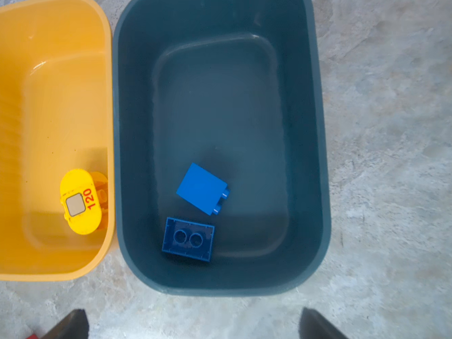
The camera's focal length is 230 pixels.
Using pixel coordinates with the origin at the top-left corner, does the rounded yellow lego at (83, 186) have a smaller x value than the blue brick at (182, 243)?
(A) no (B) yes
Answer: B
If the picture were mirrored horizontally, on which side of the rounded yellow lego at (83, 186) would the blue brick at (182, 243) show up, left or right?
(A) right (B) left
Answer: B
